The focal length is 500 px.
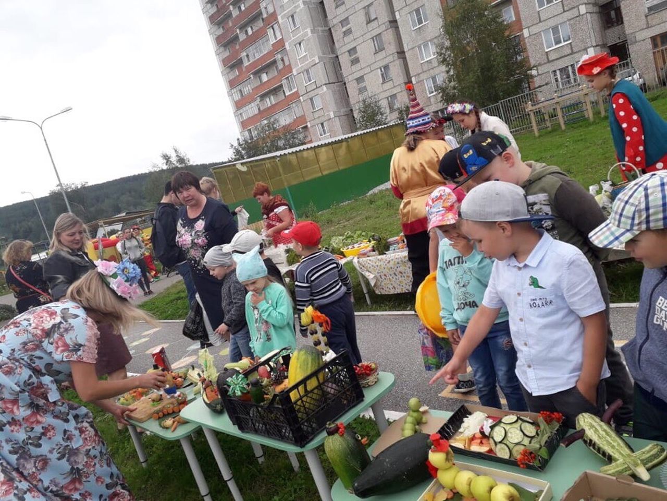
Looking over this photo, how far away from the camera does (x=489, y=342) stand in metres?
2.87

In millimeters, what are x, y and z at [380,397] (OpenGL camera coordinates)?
(255, -806, -2719)

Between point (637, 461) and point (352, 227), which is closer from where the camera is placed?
point (637, 461)

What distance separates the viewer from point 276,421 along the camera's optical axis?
2.42 m

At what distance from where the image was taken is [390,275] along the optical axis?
6.37 m

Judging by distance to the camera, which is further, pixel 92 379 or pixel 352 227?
pixel 352 227

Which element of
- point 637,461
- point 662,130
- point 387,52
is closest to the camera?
point 637,461

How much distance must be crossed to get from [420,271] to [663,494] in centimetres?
332

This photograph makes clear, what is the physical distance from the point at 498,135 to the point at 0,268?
5840 cm

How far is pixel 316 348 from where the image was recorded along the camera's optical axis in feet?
8.76

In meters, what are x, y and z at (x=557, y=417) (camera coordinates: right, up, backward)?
(0.85, -0.63, -1.88)

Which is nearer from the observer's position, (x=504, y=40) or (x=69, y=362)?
(x=69, y=362)

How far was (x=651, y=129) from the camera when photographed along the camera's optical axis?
12.1ft

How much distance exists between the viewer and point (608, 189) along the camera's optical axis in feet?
13.9

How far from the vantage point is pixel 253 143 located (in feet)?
140

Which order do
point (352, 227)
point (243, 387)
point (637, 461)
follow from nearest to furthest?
point (637, 461)
point (243, 387)
point (352, 227)

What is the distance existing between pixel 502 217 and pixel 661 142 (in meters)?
2.52

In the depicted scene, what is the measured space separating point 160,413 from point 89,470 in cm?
63

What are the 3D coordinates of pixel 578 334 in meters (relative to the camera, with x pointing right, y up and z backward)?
(1.01, -0.34, -2.05)

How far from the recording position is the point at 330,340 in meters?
3.86

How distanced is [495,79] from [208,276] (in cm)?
2141

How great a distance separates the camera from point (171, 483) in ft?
13.9

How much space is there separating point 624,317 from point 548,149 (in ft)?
35.2
